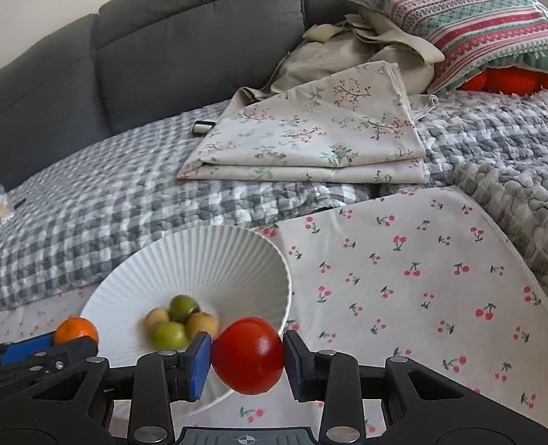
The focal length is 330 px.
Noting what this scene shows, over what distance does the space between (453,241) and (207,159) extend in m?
0.29

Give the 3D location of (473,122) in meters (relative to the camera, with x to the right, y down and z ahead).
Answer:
(0.277, -0.145, 0.381)

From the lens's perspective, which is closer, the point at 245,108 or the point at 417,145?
the point at 417,145

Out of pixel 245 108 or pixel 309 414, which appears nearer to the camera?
pixel 309 414

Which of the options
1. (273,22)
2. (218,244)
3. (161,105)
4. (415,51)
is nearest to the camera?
(218,244)

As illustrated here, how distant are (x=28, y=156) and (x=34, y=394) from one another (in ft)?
3.43

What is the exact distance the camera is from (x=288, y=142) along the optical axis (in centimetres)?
41.1

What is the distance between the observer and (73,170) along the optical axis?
0.67 m

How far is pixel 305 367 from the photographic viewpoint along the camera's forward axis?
9.6 cm

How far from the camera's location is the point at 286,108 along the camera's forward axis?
50.6 cm

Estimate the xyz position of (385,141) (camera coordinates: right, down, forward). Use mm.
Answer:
(137, -101, 378)

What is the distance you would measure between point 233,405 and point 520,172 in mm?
348

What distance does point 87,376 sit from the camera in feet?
0.23

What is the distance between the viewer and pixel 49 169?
749mm

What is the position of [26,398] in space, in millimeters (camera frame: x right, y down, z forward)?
(-58, 40, 52)

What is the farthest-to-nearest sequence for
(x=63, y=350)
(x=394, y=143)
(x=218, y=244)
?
(x=394, y=143), (x=218, y=244), (x=63, y=350)

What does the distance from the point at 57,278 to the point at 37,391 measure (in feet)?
1.32

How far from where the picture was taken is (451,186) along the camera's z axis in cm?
33.0

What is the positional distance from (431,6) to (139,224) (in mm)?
571

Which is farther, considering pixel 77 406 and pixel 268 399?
pixel 268 399

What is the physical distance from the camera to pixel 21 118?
0.77 metres

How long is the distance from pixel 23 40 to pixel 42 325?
1132 millimetres

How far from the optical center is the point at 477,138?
368mm
